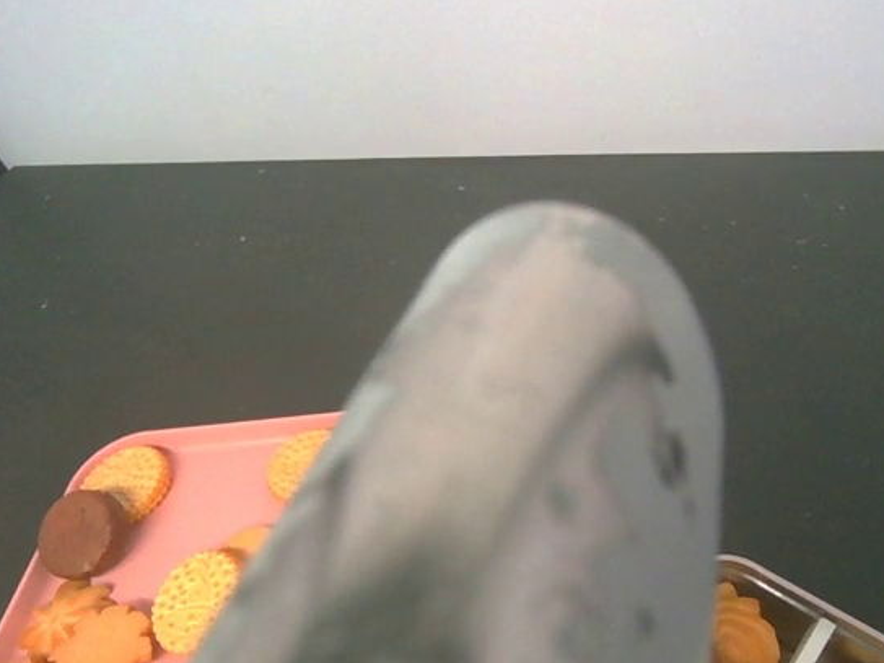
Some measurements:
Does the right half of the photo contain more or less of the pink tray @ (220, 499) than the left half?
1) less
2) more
1)
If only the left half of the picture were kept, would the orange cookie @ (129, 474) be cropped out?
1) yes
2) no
2)
